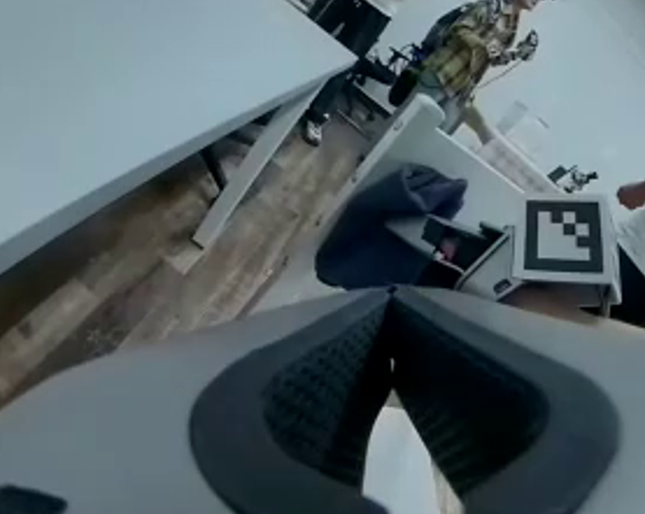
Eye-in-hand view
From the camera, pixel [532, 87] is more distant than pixel [157, 336] by one hundred fifty-nine centimetres.
Given pixel [359, 191] and pixel [494, 101], the farther one from the lens is pixel [494, 101].
Between pixel [536, 17] and pixel [369, 10], the object deeper in the scene is pixel [536, 17].
Relative to the camera, pixel [636, 126] sits at a depth of two hundred thirty-eight centimetres.
Going straight from pixel [369, 10] to pixel [359, 191] covers one hundred fifty-four centimetres.
